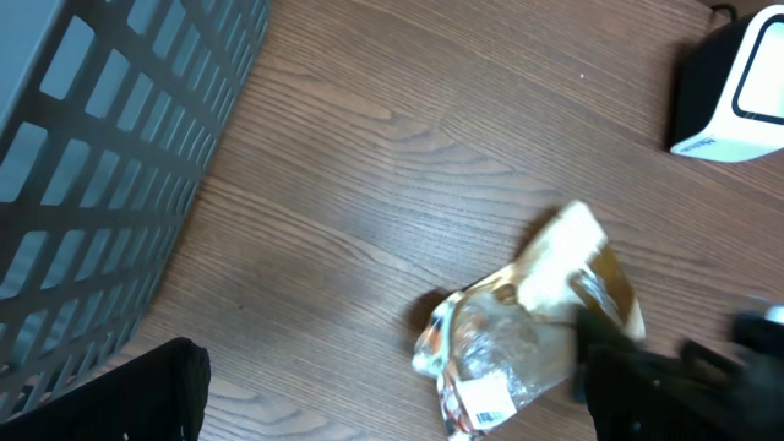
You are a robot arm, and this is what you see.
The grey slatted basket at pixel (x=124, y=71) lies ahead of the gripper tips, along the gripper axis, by 101 mm.
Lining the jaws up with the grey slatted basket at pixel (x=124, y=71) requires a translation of 110 mm left and 57 mm up.
